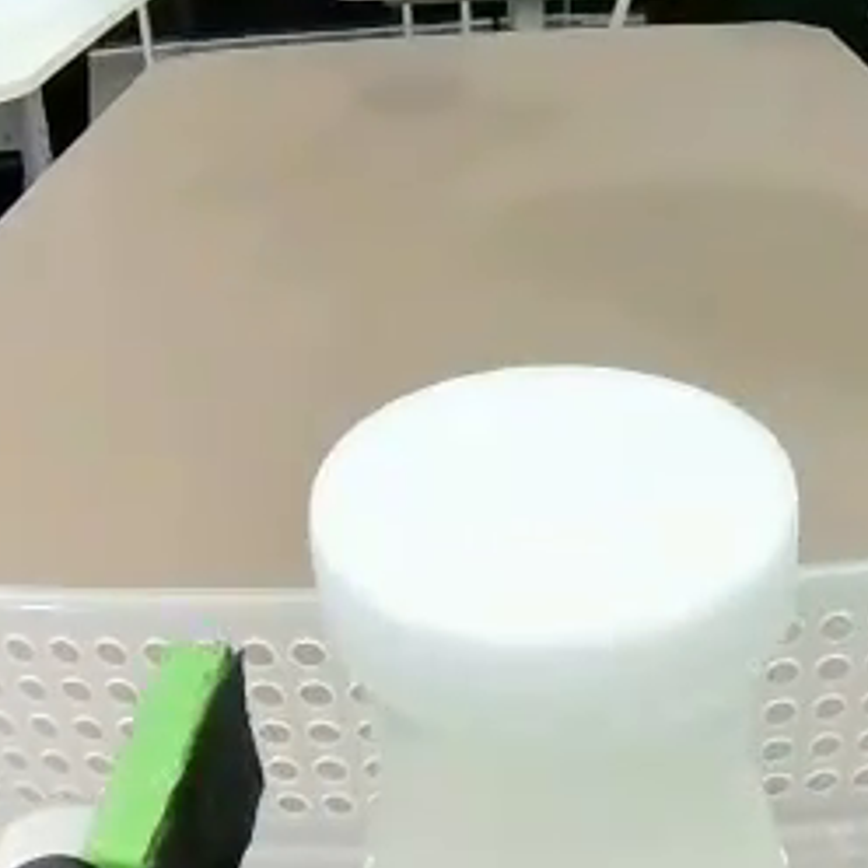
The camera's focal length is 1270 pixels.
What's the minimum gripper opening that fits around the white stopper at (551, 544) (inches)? Roughly 1.9 inches
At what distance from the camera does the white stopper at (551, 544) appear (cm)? Roughly 12.1 centimetres
